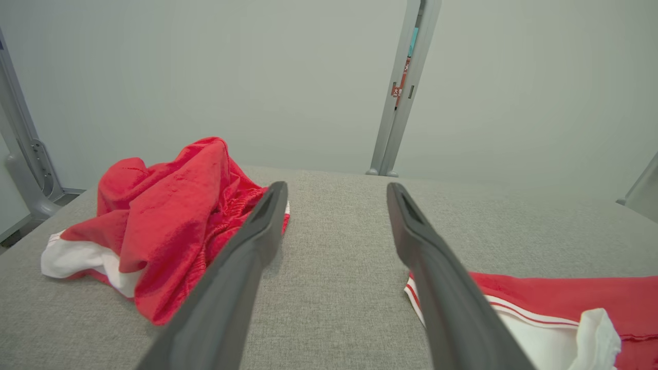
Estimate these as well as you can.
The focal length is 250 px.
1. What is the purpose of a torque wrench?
A torque wrench is used to tighten a fastener to a specified torque.
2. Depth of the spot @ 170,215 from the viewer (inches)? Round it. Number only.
7
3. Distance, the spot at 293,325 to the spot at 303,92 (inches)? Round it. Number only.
23
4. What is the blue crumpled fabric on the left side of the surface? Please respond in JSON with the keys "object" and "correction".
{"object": "crumpled fabric item", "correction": "The fabric on the left is red and white, not blue."}
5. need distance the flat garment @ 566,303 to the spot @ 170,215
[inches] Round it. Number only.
14
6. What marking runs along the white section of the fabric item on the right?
Thin red stripes run along the white section of the fabric.
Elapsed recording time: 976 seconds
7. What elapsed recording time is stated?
976 seconds
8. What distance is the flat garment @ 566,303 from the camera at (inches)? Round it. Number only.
9
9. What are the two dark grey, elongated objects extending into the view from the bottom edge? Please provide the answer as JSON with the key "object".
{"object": "gripper fingers"}
